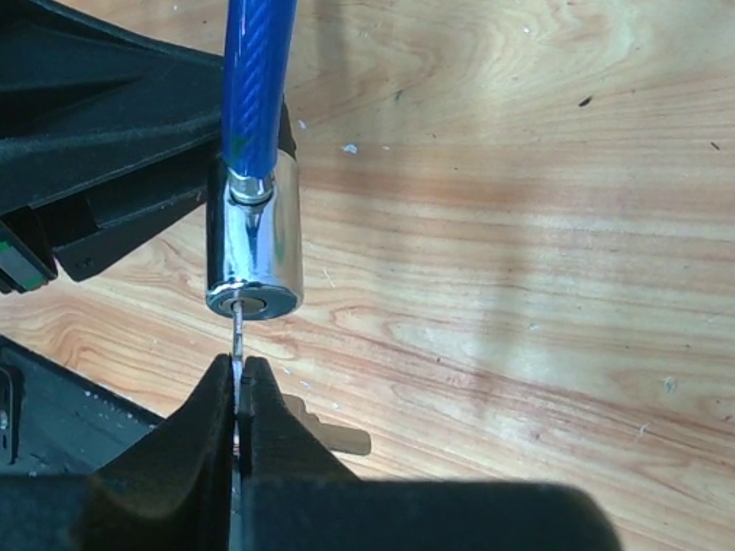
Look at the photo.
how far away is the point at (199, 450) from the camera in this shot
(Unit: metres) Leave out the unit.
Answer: 0.086
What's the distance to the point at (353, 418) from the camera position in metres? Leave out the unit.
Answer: 0.238
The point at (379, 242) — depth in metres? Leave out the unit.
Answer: 0.227
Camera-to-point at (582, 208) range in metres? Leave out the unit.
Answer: 0.188
